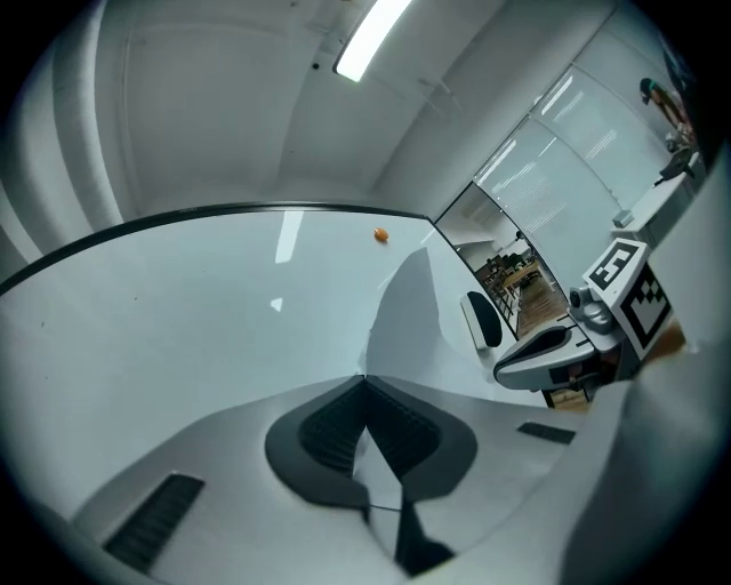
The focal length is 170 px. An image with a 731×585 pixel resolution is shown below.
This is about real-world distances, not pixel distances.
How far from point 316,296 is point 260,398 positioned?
0.357 ft

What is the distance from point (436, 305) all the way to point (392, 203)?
275.7cm

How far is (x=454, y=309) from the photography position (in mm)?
306

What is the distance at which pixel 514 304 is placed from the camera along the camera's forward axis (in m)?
3.268

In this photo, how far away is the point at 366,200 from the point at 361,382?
264.8 centimetres

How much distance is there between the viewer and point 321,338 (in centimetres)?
15.8

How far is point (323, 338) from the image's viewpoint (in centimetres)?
15.9

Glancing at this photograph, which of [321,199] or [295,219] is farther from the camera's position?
[321,199]

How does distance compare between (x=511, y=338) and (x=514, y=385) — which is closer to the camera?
(x=514, y=385)

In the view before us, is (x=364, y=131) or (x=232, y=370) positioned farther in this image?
(x=364, y=131)

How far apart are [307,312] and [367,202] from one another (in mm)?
2537

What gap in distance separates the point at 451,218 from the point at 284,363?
9.310 ft

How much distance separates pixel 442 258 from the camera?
1.334 feet

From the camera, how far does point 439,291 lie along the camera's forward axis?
0.310 meters

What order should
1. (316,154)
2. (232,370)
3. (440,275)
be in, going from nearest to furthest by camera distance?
(232,370) < (440,275) < (316,154)

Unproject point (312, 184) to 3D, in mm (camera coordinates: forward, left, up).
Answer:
(1898, 667, 1346)

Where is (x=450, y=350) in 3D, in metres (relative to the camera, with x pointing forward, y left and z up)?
(0.240, -0.129, -0.089)

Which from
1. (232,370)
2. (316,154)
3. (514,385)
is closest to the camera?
(232,370)

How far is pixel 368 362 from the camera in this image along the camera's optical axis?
16.6cm

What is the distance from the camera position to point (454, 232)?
95.80 inches

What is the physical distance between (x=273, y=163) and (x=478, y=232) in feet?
9.560

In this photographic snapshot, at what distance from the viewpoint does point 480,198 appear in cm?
199.9

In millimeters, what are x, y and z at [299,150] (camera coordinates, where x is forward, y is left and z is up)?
(1496, 719, 1549)
